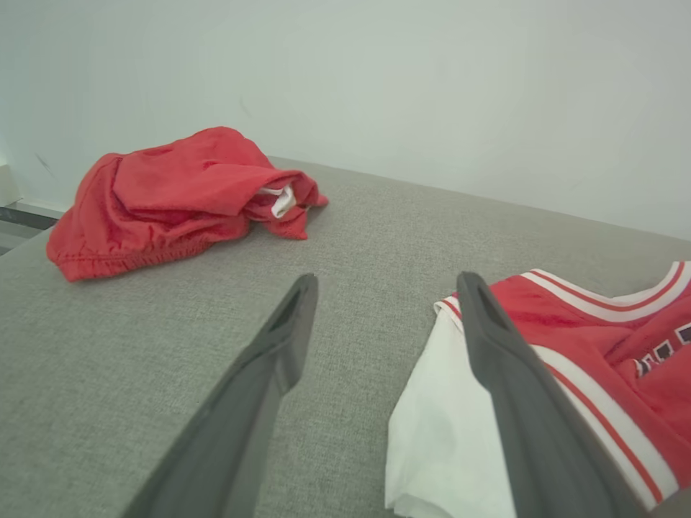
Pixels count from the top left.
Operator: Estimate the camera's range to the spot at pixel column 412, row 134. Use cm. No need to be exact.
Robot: 59 centimeters
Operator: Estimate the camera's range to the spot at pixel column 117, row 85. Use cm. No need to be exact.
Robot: 66 centimeters
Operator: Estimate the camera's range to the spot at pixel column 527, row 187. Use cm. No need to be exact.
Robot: 58 centimeters
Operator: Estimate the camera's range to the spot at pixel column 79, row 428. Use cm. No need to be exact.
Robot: 18 centimeters
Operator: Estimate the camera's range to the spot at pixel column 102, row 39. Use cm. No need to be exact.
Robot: 63 centimeters
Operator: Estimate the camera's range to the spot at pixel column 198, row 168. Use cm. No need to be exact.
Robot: 31 centimeters
